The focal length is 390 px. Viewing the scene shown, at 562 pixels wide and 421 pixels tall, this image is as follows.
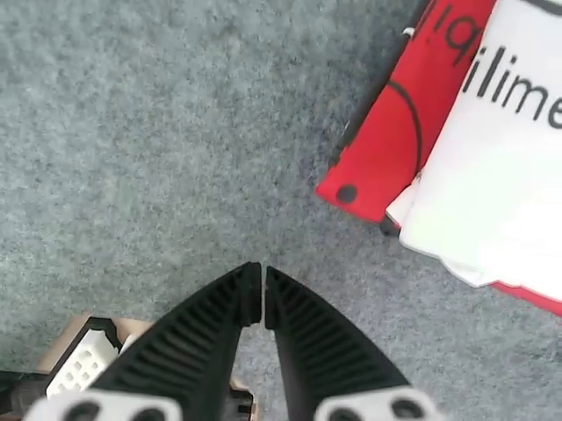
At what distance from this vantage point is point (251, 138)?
0.22 m

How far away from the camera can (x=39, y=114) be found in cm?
20.8

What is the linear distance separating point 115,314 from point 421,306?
0.648ft

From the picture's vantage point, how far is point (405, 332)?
26.9 centimetres

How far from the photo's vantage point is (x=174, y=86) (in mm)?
205

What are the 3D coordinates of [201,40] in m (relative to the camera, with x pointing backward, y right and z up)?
(-0.198, -0.044, 0.085)

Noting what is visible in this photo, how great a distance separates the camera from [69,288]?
0.809 feet

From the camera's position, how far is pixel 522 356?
280 mm

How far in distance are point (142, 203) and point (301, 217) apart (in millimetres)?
92

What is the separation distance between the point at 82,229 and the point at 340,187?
0.15 meters

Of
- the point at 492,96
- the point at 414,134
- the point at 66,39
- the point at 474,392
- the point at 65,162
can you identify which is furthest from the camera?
the point at 474,392

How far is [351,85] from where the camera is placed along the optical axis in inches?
8.18

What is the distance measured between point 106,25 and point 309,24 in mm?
99

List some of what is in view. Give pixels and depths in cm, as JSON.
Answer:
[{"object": "tan block", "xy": [61, 343], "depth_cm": 26.1}, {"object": "red shirt", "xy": [386, 132], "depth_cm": 17.2}]

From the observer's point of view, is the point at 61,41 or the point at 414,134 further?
the point at 61,41

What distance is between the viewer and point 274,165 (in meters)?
0.22

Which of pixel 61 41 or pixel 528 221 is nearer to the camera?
pixel 528 221

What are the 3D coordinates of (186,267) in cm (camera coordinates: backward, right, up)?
(-24.4, -6.3, -3.5)
